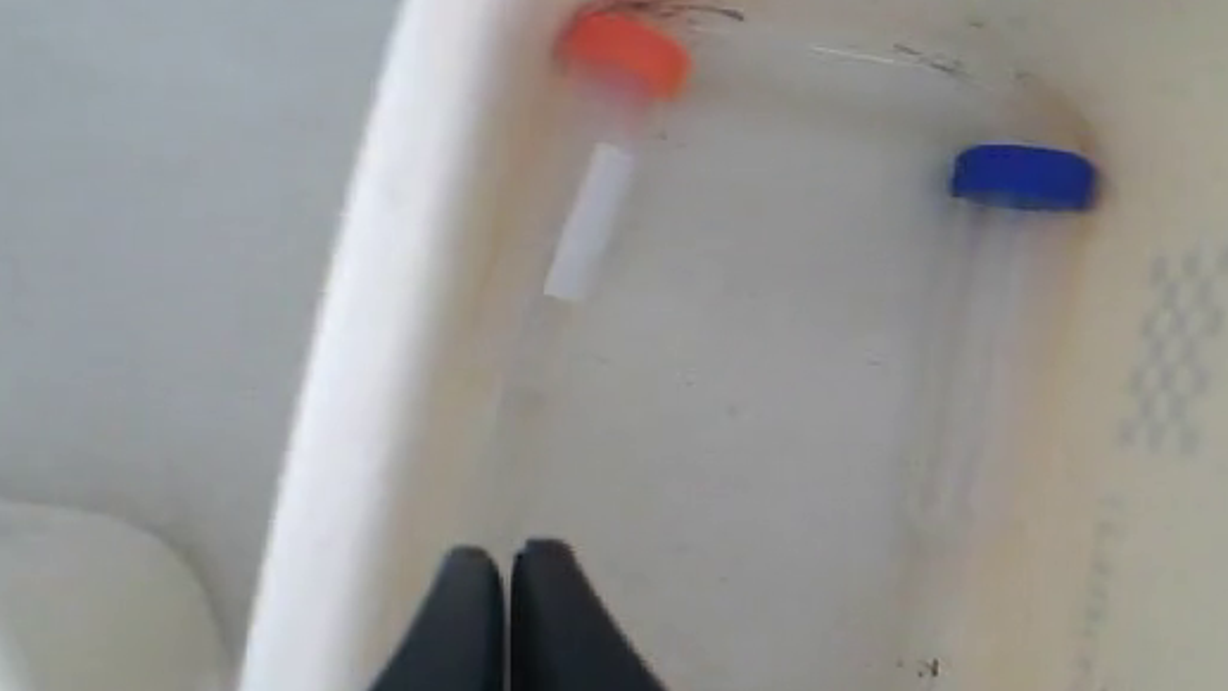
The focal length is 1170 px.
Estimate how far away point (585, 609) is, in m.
0.10
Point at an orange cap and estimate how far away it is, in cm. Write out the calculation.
Location: (623, 51)
Edge pixels: (568, 26), (687, 73)
Size in the image = sqrt((687 - 568)**2 + (73 - 26)**2) = 128 px
Real size ~ 3.6 cm
Distance from the camera = focal length * real size / size in the image = 1170 * 3.6 / 128 = 32.9 cm
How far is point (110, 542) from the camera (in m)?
0.33
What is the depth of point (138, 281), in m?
0.36
